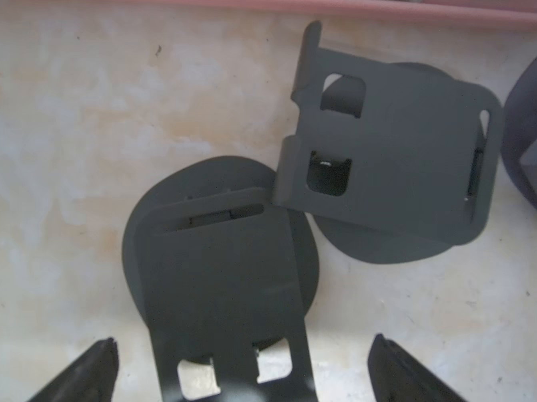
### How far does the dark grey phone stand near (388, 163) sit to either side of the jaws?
57 millimeters right.

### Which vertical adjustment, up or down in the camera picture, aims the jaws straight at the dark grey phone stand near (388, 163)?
Move the hand up.

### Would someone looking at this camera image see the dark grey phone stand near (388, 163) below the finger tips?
No.

